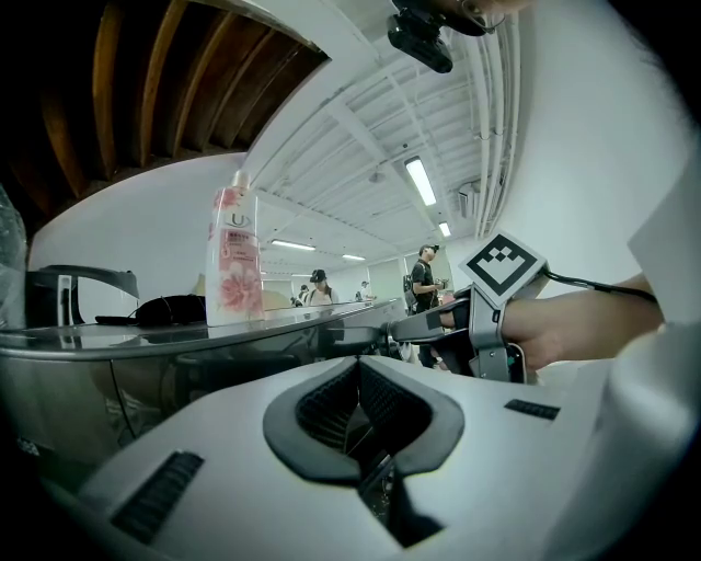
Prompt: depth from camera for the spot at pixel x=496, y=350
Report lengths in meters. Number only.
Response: 0.117

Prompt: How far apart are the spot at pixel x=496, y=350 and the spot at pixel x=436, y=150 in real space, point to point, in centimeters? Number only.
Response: 253.5

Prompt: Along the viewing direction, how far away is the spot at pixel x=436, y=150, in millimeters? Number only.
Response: 1694

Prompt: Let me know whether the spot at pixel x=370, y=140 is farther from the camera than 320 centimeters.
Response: nope

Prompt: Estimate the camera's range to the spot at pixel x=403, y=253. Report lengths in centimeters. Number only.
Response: 460.8

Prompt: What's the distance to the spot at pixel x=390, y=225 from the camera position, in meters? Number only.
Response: 3.934

